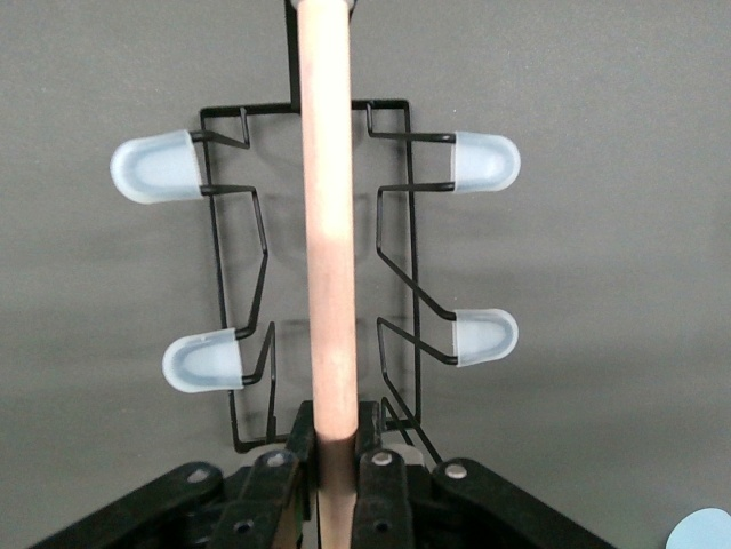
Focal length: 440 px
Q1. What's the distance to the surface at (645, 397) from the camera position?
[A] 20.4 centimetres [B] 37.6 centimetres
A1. [B]

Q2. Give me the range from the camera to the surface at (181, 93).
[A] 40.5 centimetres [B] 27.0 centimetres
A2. [B]

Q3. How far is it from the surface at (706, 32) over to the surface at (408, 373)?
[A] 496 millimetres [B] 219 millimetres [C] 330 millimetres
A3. [C]

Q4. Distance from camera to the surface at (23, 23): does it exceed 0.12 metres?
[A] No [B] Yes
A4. [B]

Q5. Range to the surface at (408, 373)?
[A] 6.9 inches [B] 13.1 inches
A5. [B]

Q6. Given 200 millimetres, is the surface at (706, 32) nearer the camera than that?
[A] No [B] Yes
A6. [A]

